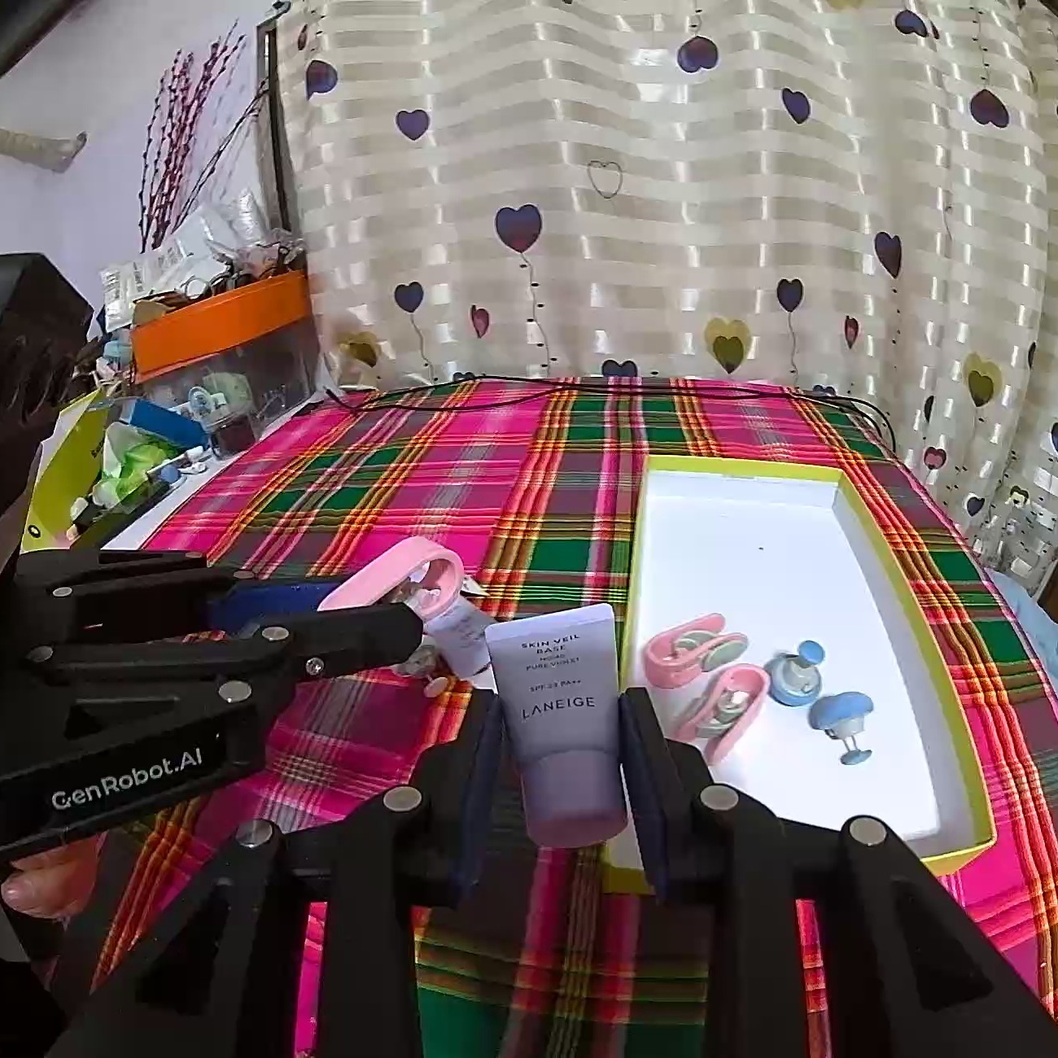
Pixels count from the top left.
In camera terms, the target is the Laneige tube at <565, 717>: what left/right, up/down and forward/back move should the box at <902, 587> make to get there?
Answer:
7.3 inches to the left, 1.0 inches down, 4.4 inches back.
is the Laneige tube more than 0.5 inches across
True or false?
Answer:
True.
